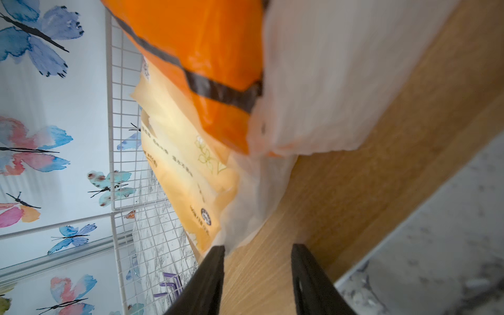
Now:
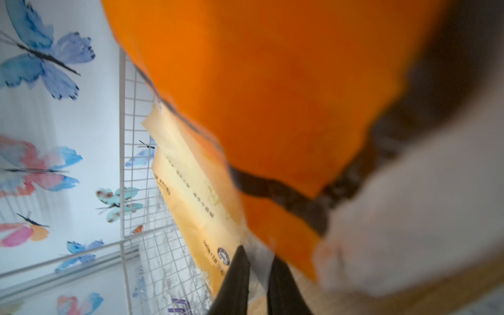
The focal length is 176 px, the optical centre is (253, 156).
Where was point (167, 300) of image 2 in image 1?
[160, 278]
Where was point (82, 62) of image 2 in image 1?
[70, 38]
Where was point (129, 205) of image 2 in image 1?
[121, 190]
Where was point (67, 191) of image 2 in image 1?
[58, 172]
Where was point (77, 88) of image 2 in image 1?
[66, 66]
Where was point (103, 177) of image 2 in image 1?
[94, 160]
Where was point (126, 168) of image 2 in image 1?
[115, 150]
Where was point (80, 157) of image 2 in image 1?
[71, 138]
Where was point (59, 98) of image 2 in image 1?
[47, 75]
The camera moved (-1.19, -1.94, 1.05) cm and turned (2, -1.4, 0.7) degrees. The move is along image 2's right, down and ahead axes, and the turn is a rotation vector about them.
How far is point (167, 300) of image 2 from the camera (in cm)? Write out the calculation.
In image 1: (160, 278)
Lens distortion: small, but non-square pixels can throw off triangulation
Estimated depth ≈ 36.8 cm
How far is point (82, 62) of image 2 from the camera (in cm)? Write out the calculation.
In image 1: (70, 38)
Lens distortion: small, but non-square pixels can throw off triangulation
Estimated depth ≈ 26.5 cm
